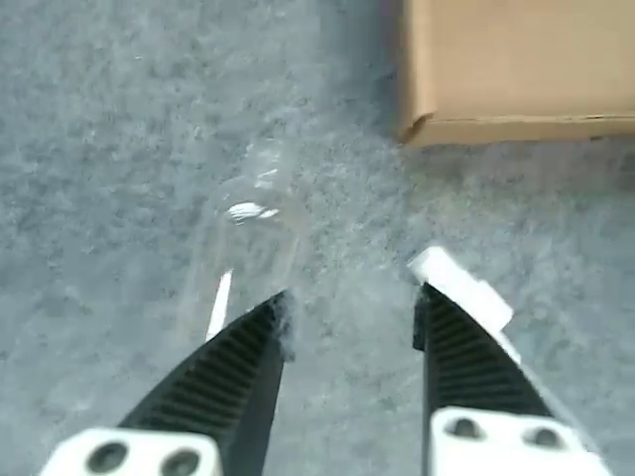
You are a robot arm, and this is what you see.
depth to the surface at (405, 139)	18.1 cm.
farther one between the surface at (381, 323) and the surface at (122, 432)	The surface at (381, 323).
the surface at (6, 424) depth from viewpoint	19.0 cm.
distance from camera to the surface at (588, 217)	18.8 cm.
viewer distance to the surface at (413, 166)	18.9 cm.
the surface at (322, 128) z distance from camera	19.0 cm.
